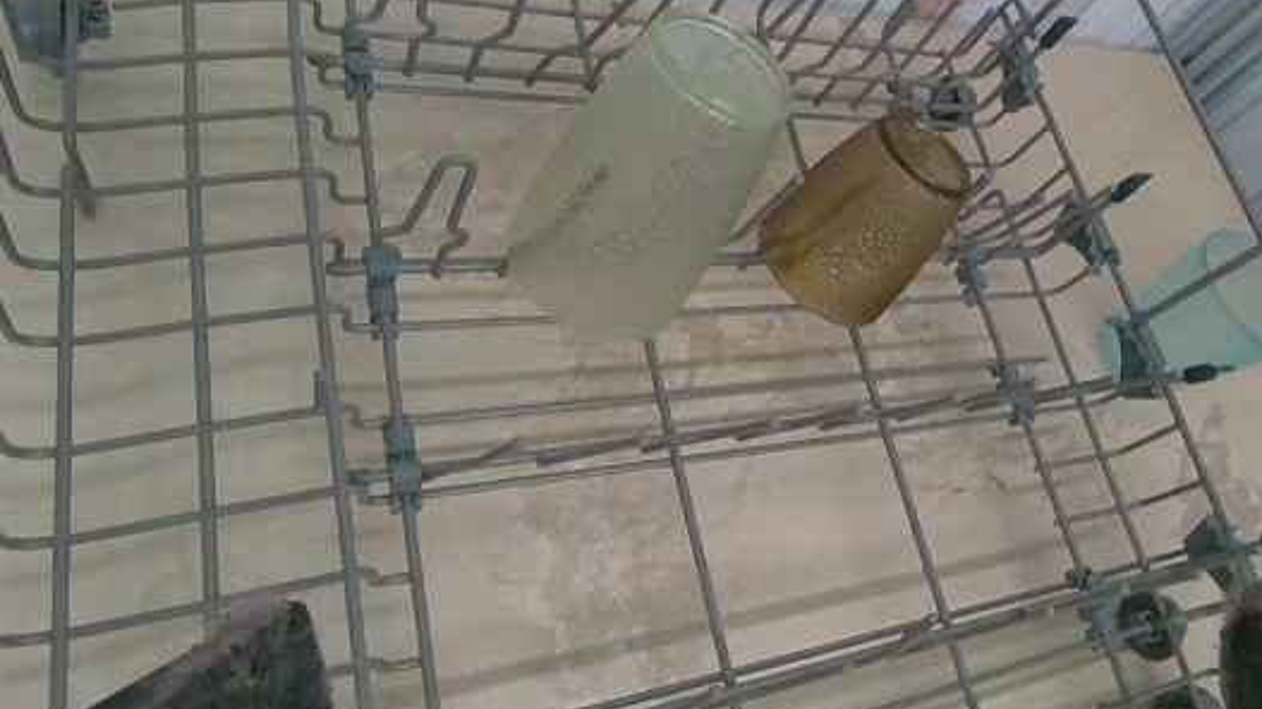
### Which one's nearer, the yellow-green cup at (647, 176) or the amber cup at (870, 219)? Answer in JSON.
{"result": "yellow-green cup"}

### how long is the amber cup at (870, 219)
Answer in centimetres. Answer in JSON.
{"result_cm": 9.8}

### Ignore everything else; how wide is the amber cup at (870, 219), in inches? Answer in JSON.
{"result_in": 2.6}

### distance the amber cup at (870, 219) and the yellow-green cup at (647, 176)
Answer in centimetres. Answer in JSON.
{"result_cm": 11.4}

